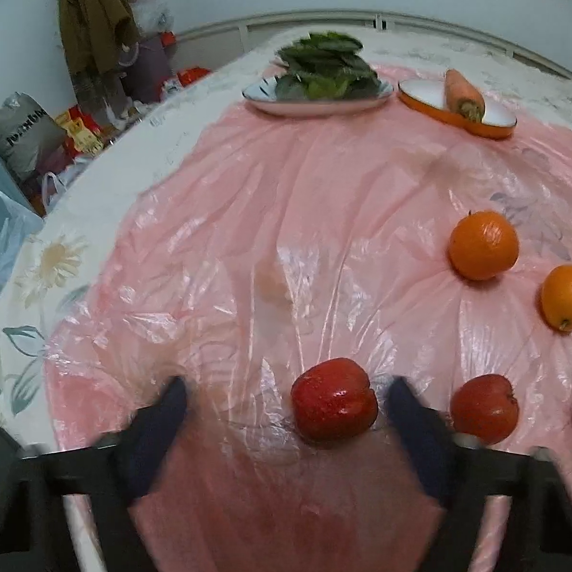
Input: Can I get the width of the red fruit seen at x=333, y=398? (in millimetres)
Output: approximately 32 millimetres
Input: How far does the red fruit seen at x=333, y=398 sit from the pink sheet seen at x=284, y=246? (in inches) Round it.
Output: approximately 4 inches
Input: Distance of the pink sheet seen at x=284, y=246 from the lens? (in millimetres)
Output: approximately 165 millimetres
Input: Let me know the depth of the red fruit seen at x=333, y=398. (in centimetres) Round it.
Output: approximately 10 centimetres
